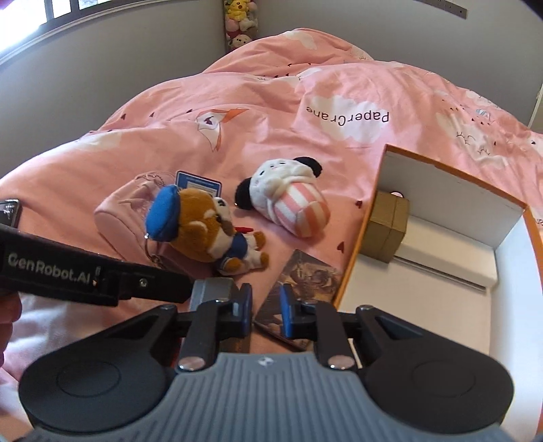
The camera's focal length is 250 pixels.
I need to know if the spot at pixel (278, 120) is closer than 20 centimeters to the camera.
Nope.
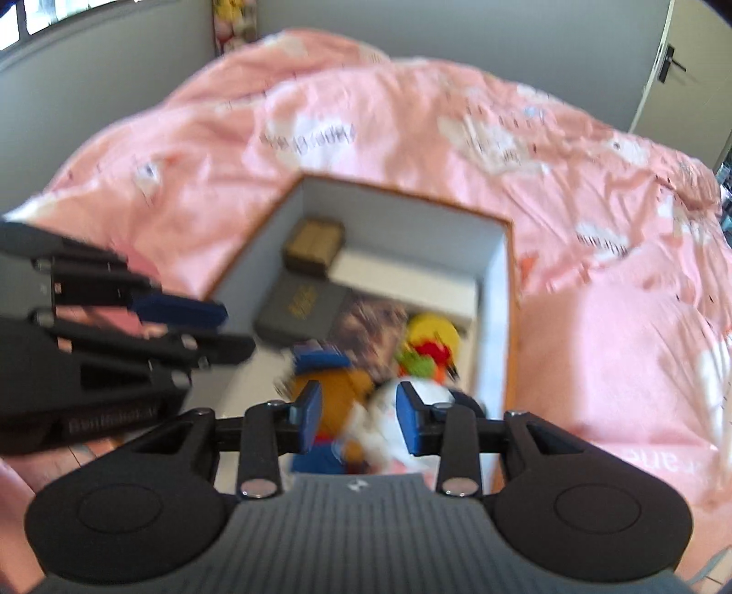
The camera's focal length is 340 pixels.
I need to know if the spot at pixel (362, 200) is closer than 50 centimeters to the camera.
Yep.
